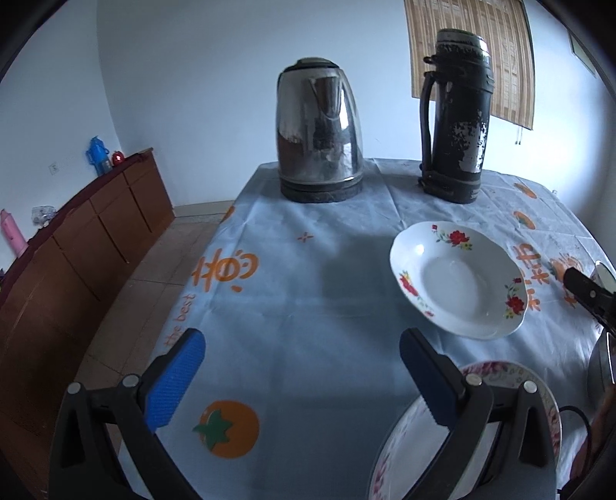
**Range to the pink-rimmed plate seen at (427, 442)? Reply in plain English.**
The pink-rimmed plate seen at (427, 442) sits about 0.12 m away.

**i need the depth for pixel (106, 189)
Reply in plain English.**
Looks like 1.24 m.

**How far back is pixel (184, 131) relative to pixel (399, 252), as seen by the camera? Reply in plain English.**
It's 1.31 m deeper.

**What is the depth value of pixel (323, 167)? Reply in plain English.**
Estimated at 0.36 m.

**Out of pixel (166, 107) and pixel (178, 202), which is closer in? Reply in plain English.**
That's pixel (166, 107).

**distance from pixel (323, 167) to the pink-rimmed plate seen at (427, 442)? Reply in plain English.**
Approximately 0.39 m.

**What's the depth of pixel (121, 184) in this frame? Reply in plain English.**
That's 1.39 m.

